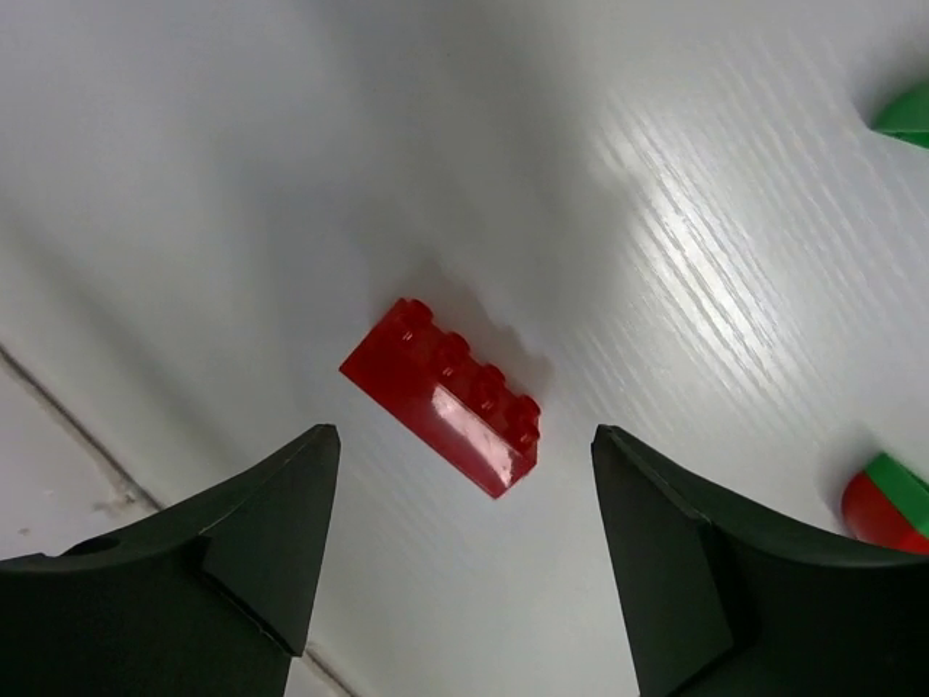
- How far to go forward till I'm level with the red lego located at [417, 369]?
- roughly 1 in
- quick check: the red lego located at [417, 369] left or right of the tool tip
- left
